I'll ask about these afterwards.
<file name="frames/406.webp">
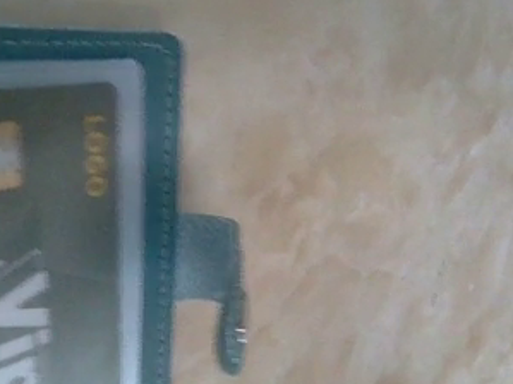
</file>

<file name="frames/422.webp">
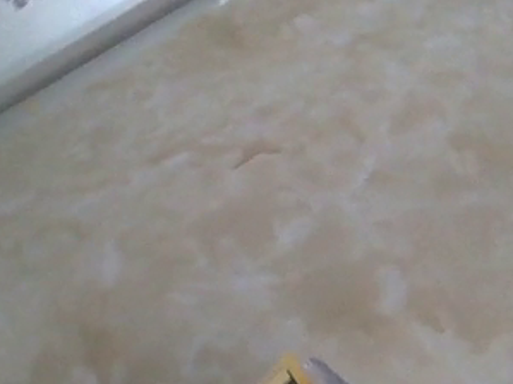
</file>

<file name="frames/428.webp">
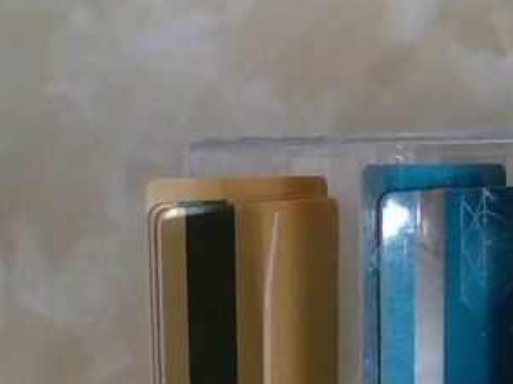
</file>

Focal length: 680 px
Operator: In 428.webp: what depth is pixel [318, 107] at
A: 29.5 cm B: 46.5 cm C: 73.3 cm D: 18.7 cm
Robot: D
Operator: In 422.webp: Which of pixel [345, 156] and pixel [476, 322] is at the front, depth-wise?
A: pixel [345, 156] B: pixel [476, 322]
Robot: B
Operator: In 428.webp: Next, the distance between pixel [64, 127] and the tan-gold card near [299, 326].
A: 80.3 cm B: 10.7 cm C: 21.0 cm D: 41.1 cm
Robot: B
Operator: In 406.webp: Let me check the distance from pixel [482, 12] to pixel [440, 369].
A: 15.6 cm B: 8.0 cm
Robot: A
